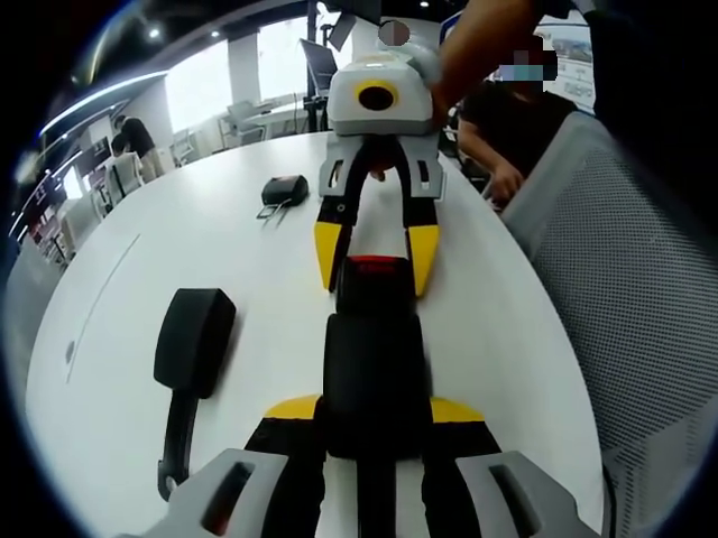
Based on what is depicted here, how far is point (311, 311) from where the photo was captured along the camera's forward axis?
0.163 m

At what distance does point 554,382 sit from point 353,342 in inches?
5.58

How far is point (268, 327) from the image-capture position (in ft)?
0.502

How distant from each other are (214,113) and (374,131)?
457.9cm

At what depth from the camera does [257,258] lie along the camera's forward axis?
201 millimetres

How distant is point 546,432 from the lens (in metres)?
0.096

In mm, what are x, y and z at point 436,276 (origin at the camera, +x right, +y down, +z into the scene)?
(53, -9, 184)

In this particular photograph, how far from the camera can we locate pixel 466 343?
144 mm

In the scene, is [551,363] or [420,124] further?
[420,124]

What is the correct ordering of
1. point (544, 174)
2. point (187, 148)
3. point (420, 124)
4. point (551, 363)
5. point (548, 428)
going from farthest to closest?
1. point (187, 148)
2. point (544, 174)
3. point (420, 124)
4. point (551, 363)
5. point (548, 428)

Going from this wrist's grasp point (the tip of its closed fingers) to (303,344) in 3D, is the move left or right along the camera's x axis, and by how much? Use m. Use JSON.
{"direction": "left", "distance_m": 0.046}

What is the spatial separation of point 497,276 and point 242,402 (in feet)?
0.701

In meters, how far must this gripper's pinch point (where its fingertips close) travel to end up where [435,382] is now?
0.037

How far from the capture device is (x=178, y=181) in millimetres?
422

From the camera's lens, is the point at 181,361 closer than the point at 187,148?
Yes

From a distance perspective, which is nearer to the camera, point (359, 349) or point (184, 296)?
point (359, 349)

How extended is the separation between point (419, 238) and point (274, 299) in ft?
0.376

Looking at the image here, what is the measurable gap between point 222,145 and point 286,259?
4.412m

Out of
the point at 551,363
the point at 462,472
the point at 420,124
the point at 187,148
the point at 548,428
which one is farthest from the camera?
the point at 187,148

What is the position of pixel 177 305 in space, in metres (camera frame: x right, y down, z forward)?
(-0.137, 0.013, 0.128)

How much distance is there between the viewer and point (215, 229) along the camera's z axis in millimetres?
240

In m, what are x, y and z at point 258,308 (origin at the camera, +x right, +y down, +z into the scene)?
(-0.083, 0.016, 0.164)

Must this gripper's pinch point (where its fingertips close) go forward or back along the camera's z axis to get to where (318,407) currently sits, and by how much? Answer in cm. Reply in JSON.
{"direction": "back", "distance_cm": 2.2}

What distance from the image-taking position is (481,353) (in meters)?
0.138

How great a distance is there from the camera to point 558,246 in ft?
0.608

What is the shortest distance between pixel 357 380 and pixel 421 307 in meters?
0.080

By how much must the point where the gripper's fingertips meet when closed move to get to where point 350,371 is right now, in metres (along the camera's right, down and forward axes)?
(-0.012, -0.020, -0.012)
